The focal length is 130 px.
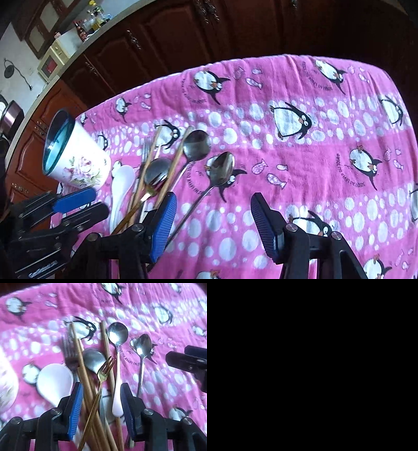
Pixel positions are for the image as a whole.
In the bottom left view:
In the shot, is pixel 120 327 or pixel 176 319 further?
pixel 176 319

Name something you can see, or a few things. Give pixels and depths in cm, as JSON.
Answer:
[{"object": "dark fork", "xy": [69, 354], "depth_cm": 21.3}, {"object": "pink penguin cloth", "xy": [146, 304], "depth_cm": 26.4}, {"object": "white-handled steel spoon", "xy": [117, 337], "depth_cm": 23.6}, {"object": "white ceramic spoon", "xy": [55, 380], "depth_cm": 19.0}, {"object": "gold fork", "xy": [102, 377], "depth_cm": 19.8}]

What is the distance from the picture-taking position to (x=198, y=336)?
0.266 metres

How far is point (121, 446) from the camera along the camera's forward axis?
0.164 metres

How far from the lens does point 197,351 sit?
0.166 meters

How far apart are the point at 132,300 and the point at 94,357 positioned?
15.5cm

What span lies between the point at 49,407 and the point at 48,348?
99mm

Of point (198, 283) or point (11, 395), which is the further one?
point (198, 283)

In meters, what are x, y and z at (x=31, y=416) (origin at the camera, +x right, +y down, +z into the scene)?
(-0.105, 0.074, 0.167)

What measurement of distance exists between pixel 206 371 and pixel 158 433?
0.248ft

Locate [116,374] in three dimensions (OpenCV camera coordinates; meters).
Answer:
(0.021, 0.011, 0.205)

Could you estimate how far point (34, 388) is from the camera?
184 millimetres

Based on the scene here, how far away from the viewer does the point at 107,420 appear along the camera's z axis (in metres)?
0.179

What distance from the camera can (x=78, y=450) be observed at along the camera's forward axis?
15.4cm

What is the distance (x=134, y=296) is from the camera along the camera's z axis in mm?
254

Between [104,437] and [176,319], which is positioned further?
[176,319]

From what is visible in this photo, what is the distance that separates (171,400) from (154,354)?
0.088 m

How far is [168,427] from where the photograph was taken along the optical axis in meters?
0.071
